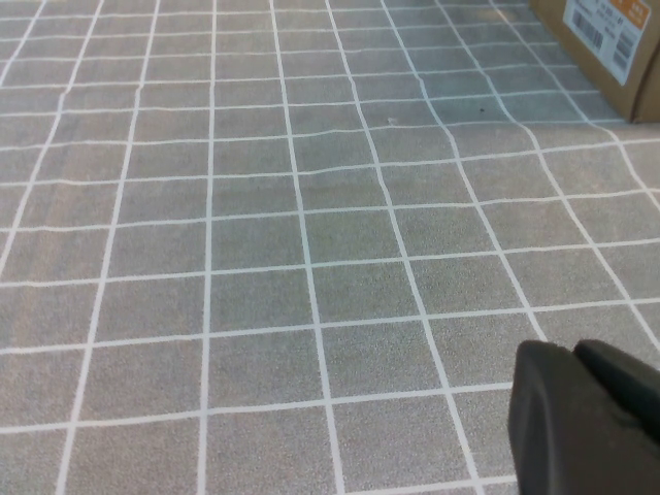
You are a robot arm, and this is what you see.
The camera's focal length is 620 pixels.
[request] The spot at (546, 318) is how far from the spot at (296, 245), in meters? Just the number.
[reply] 0.12
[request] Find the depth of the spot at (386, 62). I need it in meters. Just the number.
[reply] 0.47
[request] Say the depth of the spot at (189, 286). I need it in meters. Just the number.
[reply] 0.29
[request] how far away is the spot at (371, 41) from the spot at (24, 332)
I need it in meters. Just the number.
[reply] 0.34
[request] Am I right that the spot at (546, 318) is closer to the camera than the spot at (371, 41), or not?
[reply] Yes
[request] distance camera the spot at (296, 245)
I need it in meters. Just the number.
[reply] 0.32
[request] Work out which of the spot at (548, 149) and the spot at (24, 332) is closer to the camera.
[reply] spot at (24, 332)
